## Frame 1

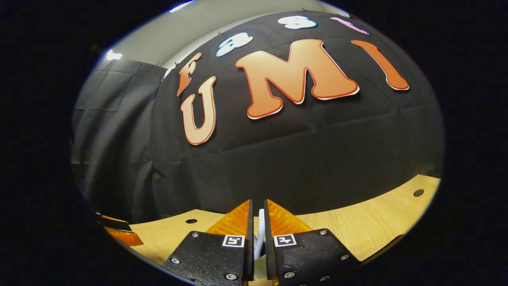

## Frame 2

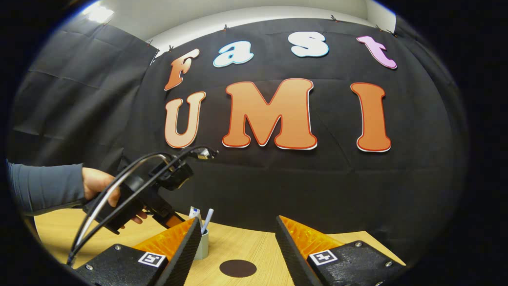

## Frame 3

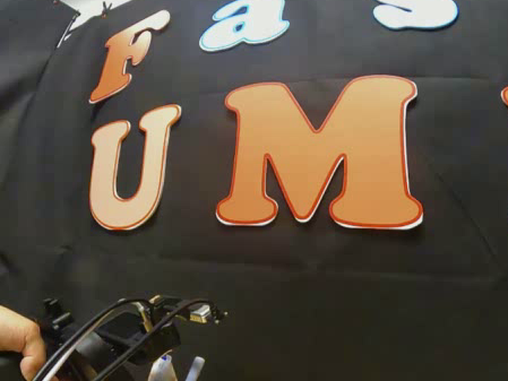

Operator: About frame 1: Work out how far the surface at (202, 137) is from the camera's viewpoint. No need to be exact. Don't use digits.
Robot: Four hundred ninety millimetres
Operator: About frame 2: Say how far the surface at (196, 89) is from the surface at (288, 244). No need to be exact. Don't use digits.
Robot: Seven hundred ninety-five millimetres
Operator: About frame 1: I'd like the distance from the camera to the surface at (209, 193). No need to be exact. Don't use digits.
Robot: Five hundred four millimetres
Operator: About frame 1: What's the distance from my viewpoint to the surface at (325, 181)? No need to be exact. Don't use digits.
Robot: Three hundred four millimetres
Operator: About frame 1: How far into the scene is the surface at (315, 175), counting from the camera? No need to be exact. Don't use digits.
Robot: Three hundred fourteen millimetres
